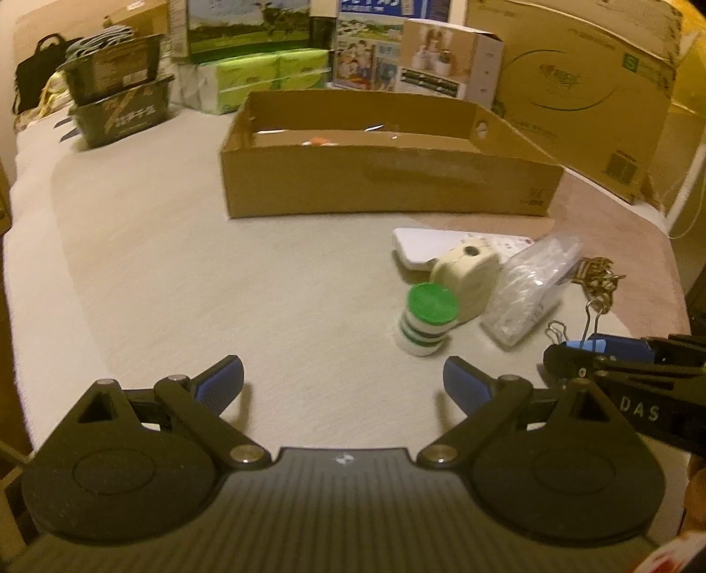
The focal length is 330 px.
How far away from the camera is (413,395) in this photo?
0.167 meters

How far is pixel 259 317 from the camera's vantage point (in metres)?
0.197

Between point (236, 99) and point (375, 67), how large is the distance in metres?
0.285

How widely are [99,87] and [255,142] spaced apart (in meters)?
0.306

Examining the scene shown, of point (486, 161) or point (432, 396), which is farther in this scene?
point (486, 161)

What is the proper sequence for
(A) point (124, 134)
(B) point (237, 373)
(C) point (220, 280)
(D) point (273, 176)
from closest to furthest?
(B) point (237, 373) → (C) point (220, 280) → (D) point (273, 176) → (A) point (124, 134)

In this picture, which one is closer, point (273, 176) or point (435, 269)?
point (435, 269)

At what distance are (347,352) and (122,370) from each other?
0.451 feet

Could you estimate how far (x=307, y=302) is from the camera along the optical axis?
0.208m

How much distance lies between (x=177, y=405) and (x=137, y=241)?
0.720 feet

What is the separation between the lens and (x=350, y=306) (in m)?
0.208

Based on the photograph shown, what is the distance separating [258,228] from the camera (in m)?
0.258

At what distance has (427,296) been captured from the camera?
0.577 feet

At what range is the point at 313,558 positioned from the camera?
1.39 inches

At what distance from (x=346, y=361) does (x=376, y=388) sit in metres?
0.023

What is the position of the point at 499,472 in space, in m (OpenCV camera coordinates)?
(0.030, 0.037, 0.050)

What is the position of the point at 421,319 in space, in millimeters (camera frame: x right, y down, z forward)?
(40, 21, 168)

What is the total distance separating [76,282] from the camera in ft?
0.658

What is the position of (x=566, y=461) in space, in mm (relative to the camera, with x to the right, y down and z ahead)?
(45, 37, 48)

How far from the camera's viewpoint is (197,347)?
0.176 meters

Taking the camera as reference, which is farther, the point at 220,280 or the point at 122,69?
the point at 122,69

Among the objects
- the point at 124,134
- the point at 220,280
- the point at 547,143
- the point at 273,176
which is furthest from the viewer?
the point at 547,143

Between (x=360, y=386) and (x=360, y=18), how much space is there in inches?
26.43
